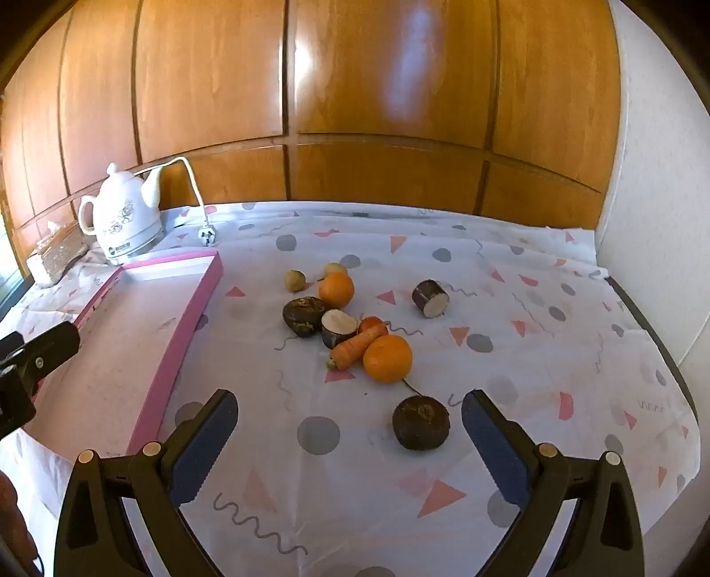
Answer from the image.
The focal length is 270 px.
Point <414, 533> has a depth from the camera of 0.123 m.
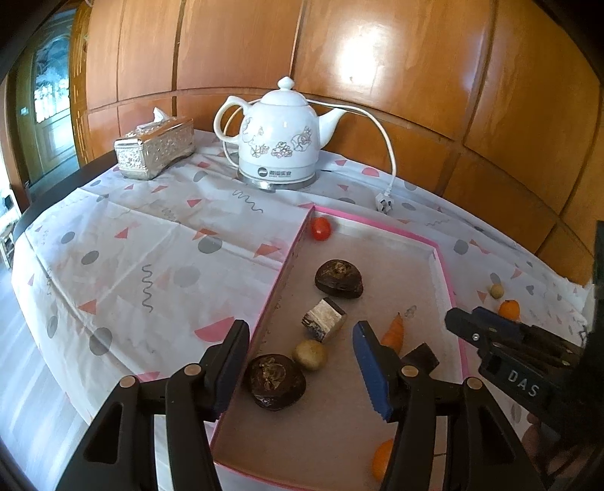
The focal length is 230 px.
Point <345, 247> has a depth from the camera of 0.288 m.
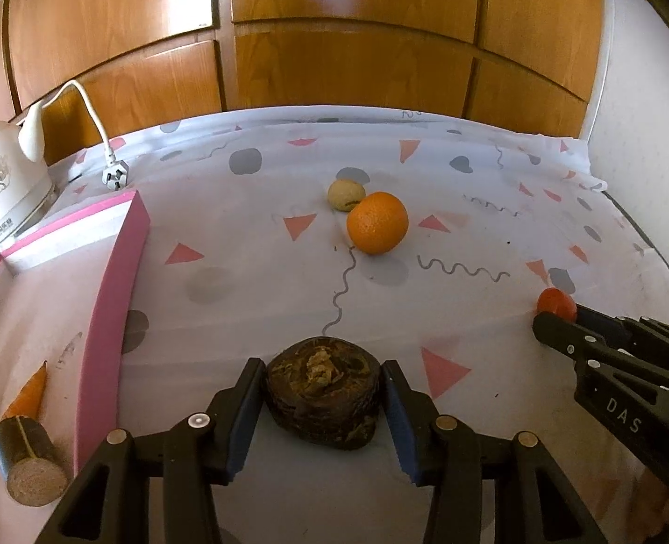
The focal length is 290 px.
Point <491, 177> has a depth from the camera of 0.286 m.
